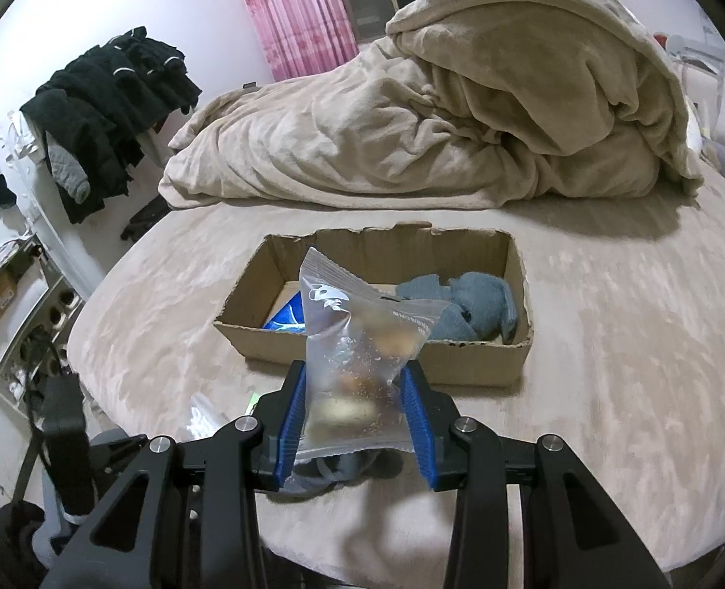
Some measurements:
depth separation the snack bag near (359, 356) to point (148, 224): 1.180 m
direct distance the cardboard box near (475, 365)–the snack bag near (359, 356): 0.110 m
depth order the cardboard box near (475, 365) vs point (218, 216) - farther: Point (218, 216)
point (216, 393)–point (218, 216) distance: 0.456 m
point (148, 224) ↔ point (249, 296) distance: 1.520 m
